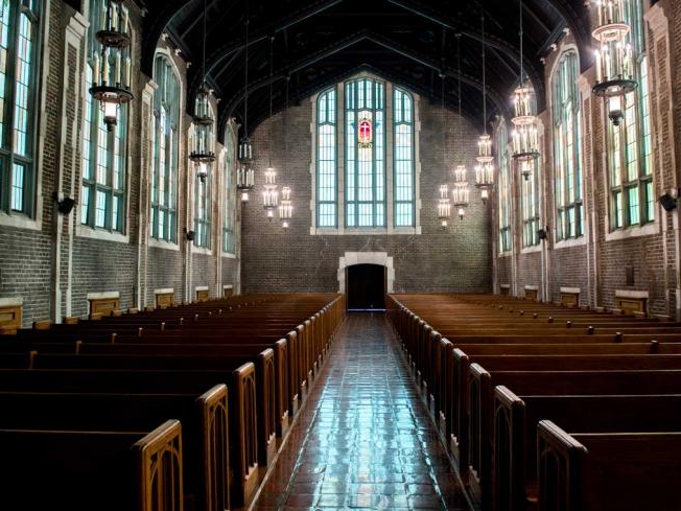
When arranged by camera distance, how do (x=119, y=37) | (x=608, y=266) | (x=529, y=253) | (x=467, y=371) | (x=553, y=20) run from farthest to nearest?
(x=529, y=253) > (x=553, y=20) > (x=608, y=266) > (x=119, y=37) > (x=467, y=371)

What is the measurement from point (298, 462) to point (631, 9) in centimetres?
1070

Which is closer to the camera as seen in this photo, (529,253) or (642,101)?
(642,101)

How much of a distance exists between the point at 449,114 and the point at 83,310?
16.6 metres

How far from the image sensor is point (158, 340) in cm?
573

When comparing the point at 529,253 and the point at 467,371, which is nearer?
the point at 467,371

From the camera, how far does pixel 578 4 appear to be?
11691 mm

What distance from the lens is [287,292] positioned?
21.8 metres

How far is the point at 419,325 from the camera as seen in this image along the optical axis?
740 cm

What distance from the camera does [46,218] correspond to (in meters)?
8.81

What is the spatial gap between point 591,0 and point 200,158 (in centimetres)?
715

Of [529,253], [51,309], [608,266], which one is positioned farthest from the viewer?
[529,253]

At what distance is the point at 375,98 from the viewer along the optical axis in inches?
866

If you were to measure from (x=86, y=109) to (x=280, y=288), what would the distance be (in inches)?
491

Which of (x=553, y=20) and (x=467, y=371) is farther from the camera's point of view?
(x=553, y=20)

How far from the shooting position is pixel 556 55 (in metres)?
14.2

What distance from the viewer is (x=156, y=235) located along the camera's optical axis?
13.7m

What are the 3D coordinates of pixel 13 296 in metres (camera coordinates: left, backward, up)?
(4.79, -7.97, -0.60)

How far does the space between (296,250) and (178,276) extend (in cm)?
756

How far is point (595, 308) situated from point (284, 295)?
11.7 m

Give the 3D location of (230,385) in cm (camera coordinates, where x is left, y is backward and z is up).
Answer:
(70, -343, -82)

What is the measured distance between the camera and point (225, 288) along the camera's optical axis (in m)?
19.7

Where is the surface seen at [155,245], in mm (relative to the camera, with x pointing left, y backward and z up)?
(4539, -13277, 256)
